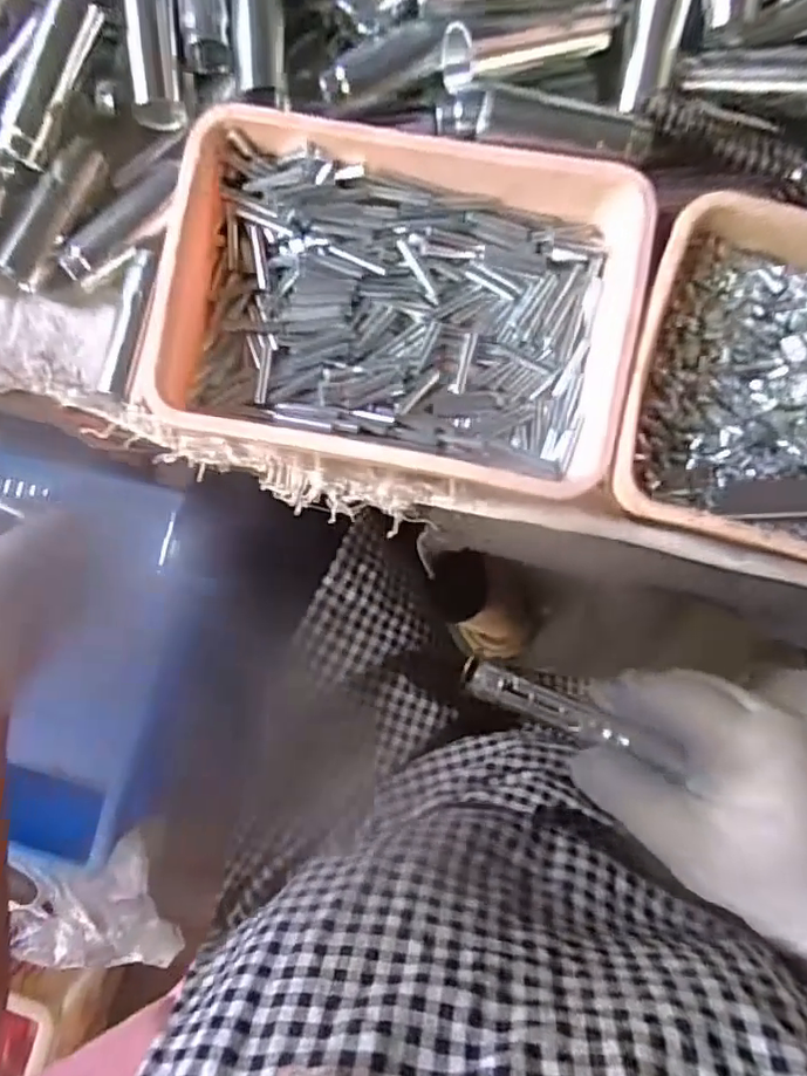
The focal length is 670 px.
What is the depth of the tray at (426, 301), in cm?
29.9
